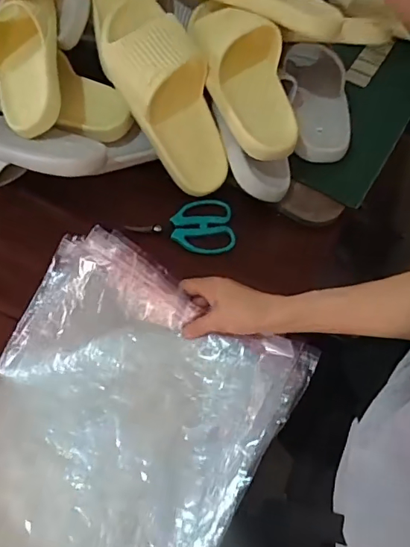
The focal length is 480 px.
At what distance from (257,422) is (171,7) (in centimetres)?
59.2

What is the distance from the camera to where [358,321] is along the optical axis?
490 millimetres

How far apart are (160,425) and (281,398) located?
0.452ft

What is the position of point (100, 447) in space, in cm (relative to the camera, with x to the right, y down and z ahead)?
(-12.0, 19.6, 51.2)

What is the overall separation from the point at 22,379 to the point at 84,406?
0.077m

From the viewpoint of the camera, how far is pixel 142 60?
0.596 metres

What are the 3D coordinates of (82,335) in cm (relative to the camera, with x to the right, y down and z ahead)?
(-14.9, 7.6, 54.7)

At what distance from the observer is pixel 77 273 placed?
1.755ft

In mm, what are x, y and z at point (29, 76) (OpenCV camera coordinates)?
(-239, -258, 626)

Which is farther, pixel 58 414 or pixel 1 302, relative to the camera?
pixel 1 302

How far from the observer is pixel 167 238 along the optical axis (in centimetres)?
65.0

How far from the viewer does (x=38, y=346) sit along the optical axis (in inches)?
21.03

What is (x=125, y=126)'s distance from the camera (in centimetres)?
65.7

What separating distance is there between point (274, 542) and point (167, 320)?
264 mm

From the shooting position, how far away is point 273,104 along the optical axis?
64.0 cm

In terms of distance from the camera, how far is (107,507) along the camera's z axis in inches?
19.00

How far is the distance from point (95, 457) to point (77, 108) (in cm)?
48.0

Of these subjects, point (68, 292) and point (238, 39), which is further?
point (238, 39)

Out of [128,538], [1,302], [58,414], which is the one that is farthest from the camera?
[1,302]

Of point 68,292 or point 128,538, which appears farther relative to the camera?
point 68,292

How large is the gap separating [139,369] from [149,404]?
42mm

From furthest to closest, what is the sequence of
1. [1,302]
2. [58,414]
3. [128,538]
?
[1,302] → [58,414] → [128,538]

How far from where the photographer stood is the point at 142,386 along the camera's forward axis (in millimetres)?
546
